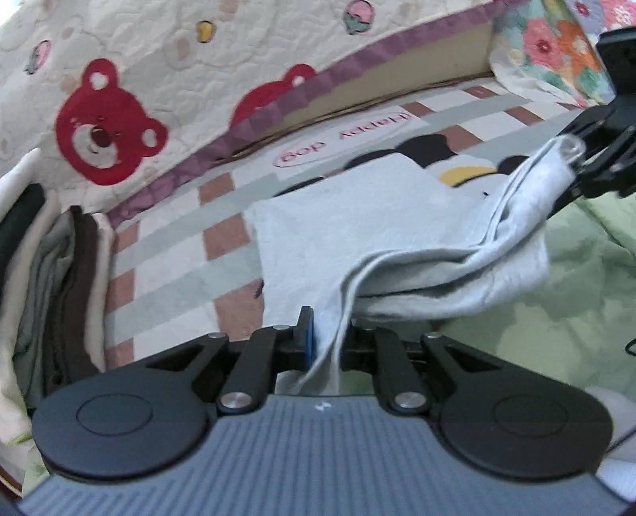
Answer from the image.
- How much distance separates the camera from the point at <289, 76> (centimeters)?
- approximately 46.0 cm
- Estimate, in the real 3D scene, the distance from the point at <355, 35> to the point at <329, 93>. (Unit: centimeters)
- approximately 12.9 cm
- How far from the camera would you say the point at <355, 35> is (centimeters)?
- approximately 44.4 cm
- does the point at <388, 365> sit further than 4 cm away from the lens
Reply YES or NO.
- YES
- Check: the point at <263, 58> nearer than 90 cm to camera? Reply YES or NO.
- YES
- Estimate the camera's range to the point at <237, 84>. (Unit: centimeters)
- approximately 43.9 cm
